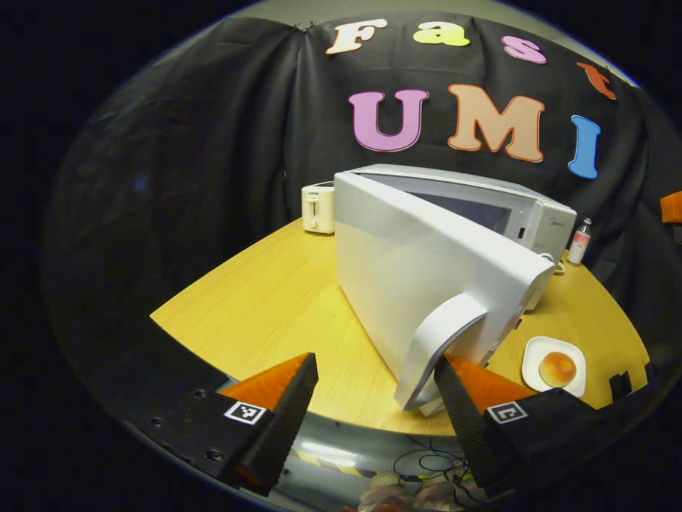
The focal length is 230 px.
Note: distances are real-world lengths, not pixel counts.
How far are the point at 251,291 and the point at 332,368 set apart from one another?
0.263 metres

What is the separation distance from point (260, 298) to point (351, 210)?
0.922 ft

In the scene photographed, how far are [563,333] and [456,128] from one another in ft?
2.385

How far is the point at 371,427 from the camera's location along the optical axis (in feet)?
0.619

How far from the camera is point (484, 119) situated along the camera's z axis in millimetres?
489

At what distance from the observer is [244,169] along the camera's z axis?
0.772 meters

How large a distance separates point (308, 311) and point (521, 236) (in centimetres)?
39.7

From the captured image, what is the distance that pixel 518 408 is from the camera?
0.048 meters

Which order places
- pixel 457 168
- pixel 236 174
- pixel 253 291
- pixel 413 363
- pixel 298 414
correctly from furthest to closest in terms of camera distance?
1. pixel 236 174
2. pixel 457 168
3. pixel 253 291
4. pixel 413 363
5. pixel 298 414

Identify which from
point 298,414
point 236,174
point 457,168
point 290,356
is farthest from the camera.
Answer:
point 236,174

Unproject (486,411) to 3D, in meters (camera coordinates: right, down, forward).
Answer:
(0.056, 0.073, 0.056)

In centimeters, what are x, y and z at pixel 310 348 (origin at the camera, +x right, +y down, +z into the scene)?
(-5.0, 15.6, 31.6)

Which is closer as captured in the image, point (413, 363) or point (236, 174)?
point (413, 363)

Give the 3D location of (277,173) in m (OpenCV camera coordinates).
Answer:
(-0.288, -0.404, 0.904)

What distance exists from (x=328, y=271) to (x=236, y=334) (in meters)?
0.265

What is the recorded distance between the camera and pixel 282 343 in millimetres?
323

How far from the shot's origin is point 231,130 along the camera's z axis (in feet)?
2.036

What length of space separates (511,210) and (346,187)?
261 mm

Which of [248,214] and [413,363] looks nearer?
[413,363]

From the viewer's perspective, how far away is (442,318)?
11.0cm

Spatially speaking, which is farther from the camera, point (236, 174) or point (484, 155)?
point (236, 174)

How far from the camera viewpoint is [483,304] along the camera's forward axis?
10.0 centimetres

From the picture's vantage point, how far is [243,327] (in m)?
0.354
